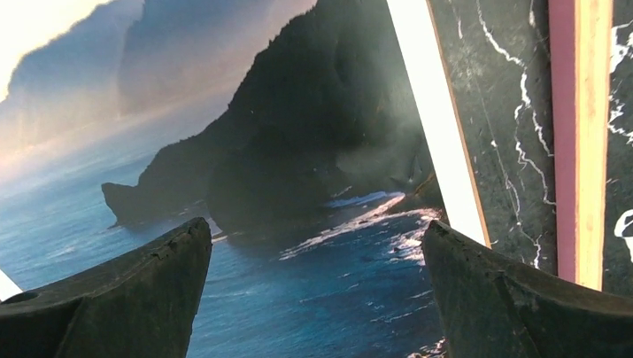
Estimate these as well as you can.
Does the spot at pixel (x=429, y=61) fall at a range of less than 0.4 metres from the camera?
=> yes
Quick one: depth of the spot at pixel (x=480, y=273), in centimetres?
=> It's about 9.5 centimetres away.
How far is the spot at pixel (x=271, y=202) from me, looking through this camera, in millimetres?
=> Its depth is about 215 millimetres.
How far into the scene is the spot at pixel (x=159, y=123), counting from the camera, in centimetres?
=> Maybe 19.3 centimetres.
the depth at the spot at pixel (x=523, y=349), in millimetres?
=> Estimated at 75 millimetres.
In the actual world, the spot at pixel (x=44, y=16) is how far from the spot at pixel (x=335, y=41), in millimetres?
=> Approximately 130 millimetres.
